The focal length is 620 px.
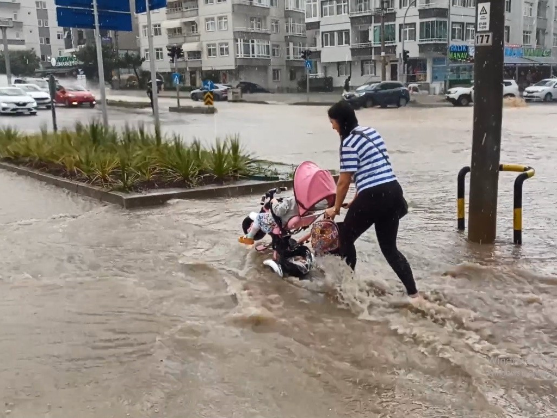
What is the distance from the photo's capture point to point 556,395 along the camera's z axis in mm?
3887

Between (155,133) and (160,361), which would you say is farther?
(155,133)

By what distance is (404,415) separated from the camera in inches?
146

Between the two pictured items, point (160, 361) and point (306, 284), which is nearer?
point (160, 361)

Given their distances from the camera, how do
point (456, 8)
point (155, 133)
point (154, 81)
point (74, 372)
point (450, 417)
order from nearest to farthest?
point (450, 417) < point (74, 372) < point (155, 133) < point (154, 81) < point (456, 8)

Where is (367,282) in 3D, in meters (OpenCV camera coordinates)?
(0.85, 0.71, 5.96)

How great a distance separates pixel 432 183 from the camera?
11.7 metres

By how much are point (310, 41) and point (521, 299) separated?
71.8 m

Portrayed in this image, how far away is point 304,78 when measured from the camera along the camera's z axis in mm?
71752

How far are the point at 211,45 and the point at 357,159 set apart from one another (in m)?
67.7

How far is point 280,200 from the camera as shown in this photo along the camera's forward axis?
6.05 m

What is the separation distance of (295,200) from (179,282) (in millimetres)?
1437

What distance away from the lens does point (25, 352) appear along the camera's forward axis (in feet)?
15.3

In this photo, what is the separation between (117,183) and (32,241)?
266cm

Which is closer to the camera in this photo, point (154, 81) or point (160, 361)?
point (160, 361)

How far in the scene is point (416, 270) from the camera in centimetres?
643

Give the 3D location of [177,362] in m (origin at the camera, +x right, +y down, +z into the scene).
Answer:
(-0.71, 1.09, 4.45)

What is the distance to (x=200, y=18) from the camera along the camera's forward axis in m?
71.0

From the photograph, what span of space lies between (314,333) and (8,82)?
57942 mm

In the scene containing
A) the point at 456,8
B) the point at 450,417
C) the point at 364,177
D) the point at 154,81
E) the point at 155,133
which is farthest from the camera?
the point at 456,8

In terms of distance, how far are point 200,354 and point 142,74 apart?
72.1 meters

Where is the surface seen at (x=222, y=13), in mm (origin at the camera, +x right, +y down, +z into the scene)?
(-6115, -21286, 68234)

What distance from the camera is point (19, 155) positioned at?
13.5 m
